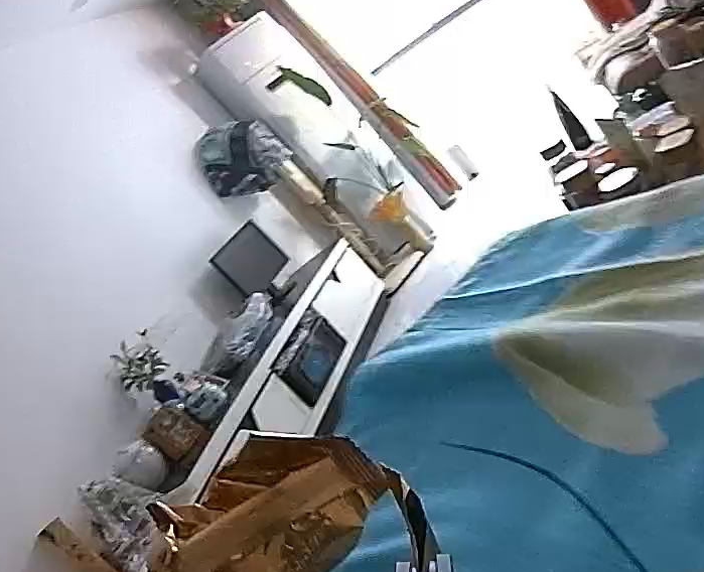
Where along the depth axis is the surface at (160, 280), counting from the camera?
Roughly 260.3 cm.
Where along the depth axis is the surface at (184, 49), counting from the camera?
Roughly 365.3 cm.
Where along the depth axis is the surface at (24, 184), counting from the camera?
Roughly 232.5 cm.
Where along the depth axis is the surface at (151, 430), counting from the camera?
Roughly 206.2 cm.
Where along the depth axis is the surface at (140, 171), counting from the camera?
Roughly 287.0 cm.
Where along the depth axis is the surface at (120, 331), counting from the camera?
Roughly 230.9 cm.
